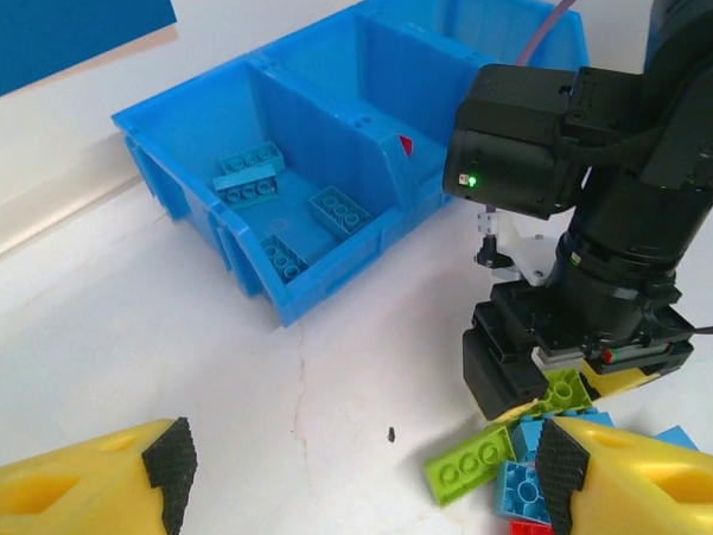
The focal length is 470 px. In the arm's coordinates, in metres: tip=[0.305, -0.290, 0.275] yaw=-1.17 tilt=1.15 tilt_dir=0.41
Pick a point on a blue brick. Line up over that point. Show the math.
Blue brick: at (339, 215)
Going straight down, the gripper lands: below the picture
Error right in the picture ≈ -0.025 m
Error up in the picture ≈ 0.296 m
Picture right, in the arm's axes = (cos(yaw), sin(yaw)) = (cos(-1.17), sin(-1.17)) = (0.390, -0.921)
Picture up, in the arm's axes = (-sin(yaw), cos(yaw)) = (0.921, 0.390)
Move = error right · picture right + error up · picture up = -0.025 · (0.390, -0.921) + 0.296 · (0.921, 0.390) = (0.263, 0.138) m
Target = tip + move = (0.305, -0.290) + (0.263, 0.138) = (0.568, -0.152) m
Distance to move = √(0.263² + 0.138²) = 0.297 m
Lined up already (within 0.02 m)? 0.297 ≥ 0.02, so no
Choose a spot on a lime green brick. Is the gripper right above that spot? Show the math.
Lime green brick: at (466, 465)
Going straight down, the gripper lands: below the picture
Error right in the picture ≈ 0.064 m
Error up in the picture ≈ 0.067 m
Picture right, in the arm's axes = (cos(yaw), sin(yaw)) = (cos(-1.17), sin(-1.17)) = (0.390, -0.921)
Picture up, in the arm's axes = (-sin(yaw), cos(yaw)) = (0.921, 0.390)
Move = error right · picture right + error up · picture up = 0.064 · (0.390, -0.921) + 0.067 · (0.921, 0.390) = (0.087, -0.033) m
Target = tip + move = (0.305, -0.290) + (0.087, -0.033) = (0.392, -0.323) m
Distance to move = √(0.087² + (-0.033)²) = 0.093 m
Lined up (within 0.02 m)? 0.093 ≥ 0.02, so no
